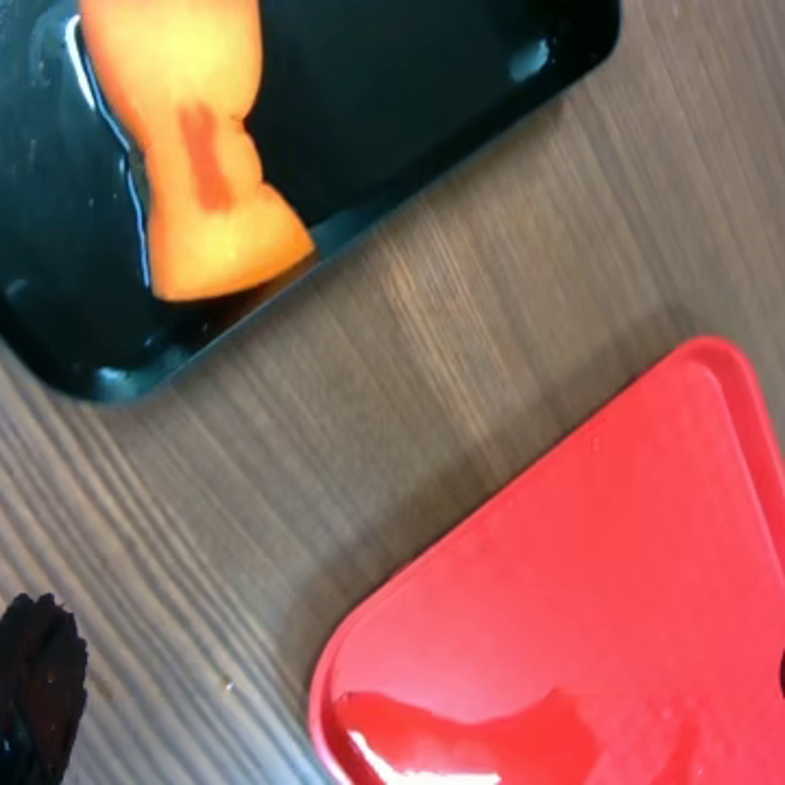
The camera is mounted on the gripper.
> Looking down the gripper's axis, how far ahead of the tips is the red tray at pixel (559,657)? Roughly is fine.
~20 centimetres
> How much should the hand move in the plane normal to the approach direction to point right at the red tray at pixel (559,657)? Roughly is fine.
7 centimetres to the right, then 21 centimetres down
